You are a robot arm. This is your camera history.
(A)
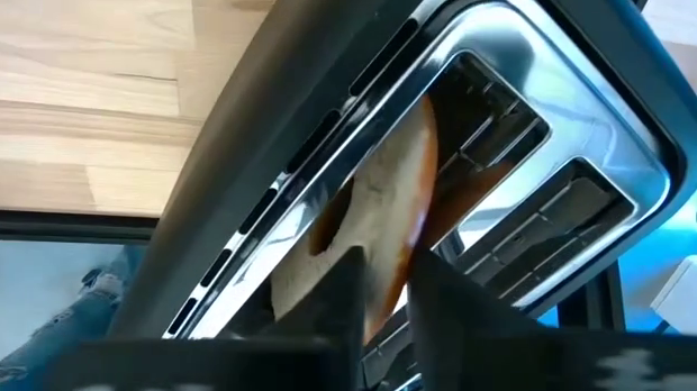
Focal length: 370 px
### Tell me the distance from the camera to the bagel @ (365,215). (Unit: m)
0.107

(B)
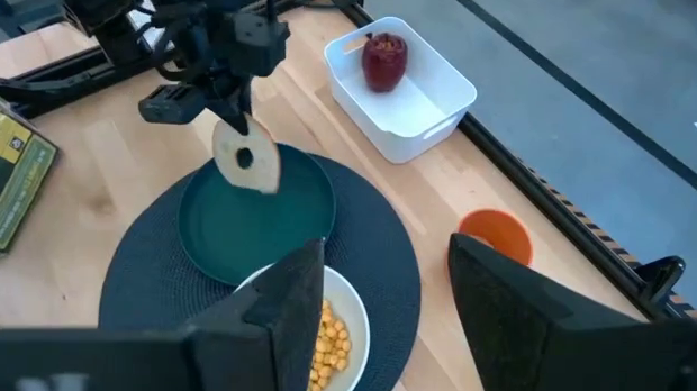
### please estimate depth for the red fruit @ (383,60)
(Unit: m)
0.521

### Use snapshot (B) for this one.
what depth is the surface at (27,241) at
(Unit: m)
0.468

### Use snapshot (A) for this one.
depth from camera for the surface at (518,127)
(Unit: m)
0.103

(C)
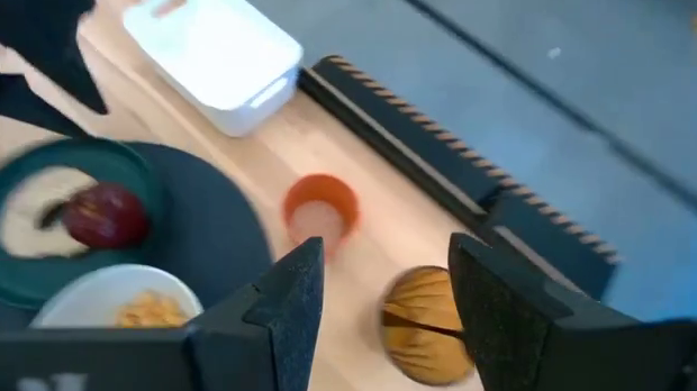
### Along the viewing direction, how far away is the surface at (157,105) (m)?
0.496

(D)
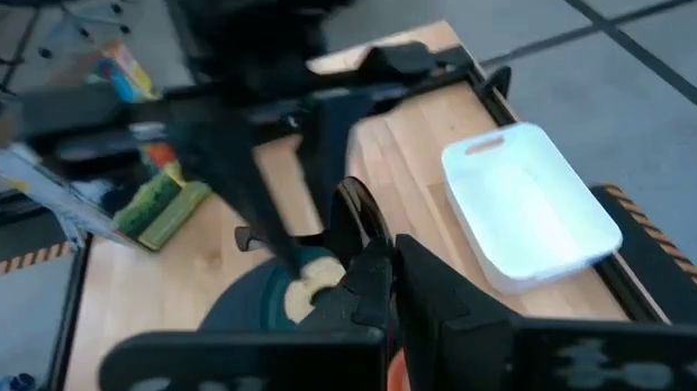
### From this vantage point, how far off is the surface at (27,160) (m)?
0.399

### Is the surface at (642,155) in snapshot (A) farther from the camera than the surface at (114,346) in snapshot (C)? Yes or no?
Yes

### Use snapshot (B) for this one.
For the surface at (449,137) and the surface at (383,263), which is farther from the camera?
surface at (449,137)

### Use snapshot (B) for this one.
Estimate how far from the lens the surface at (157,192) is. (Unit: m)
0.502

